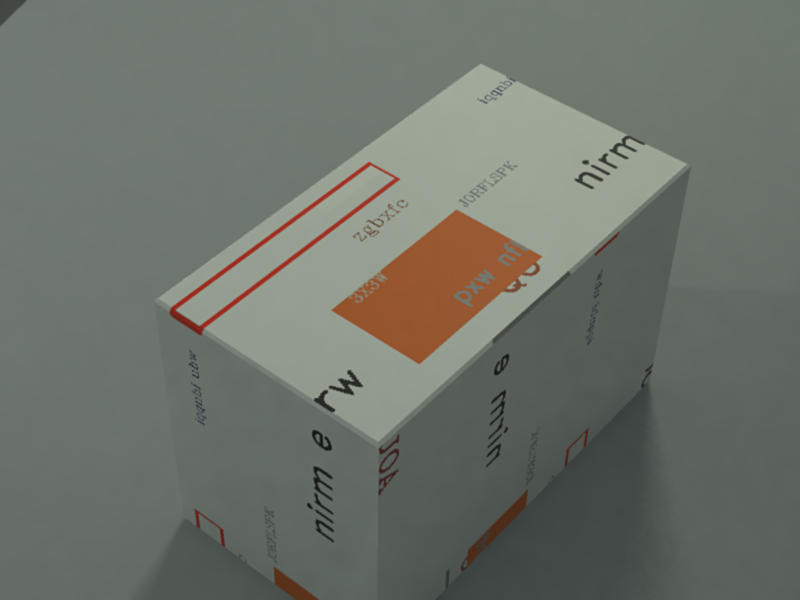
the box at column 419, row 341 depth: 34.0 centimetres
the spot at pixel column 192, row 257 z distance from camera: 47.9 centimetres
the spot at pixel column 738, row 338 depth estimate: 45.7 centimetres
the spot at pixel column 497, row 168 distance from lens: 38.4 centimetres
range the spot at pixel column 210, row 279 to the box at column 419, row 341: 5.2 centimetres
depth at the spot at pixel column 469, row 500: 37.4 centimetres
true distance the spot at pixel column 738, row 338 to the spot at pixel column 497, row 168: 11.5 centimetres
d(the spot at pixel column 192, row 257, the spot at pixel column 467, row 239): 14.1 centimetres
